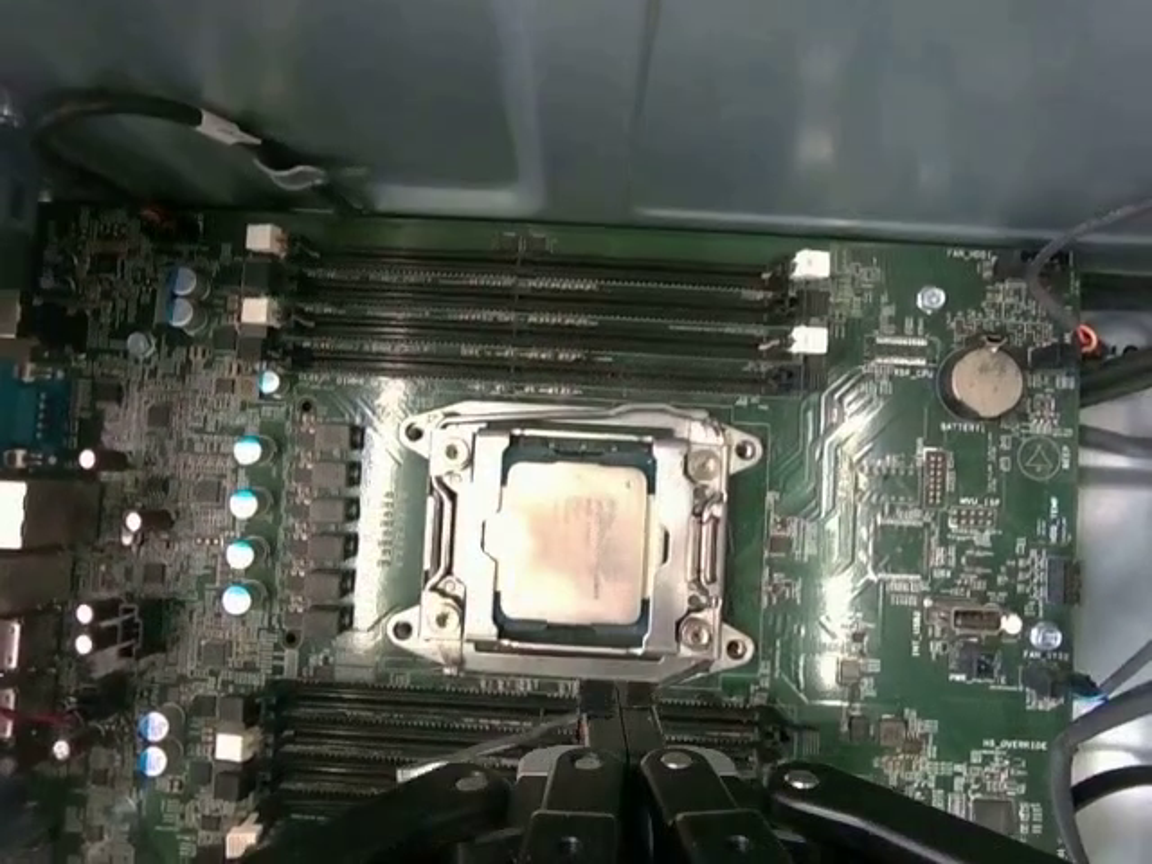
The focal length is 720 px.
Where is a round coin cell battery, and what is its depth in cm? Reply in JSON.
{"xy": [985, 378], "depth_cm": 19.8}
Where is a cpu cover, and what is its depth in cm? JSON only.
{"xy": [706, 542], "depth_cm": 19.6}
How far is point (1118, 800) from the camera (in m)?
0.210
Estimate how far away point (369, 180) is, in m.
0.196
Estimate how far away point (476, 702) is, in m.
0.199
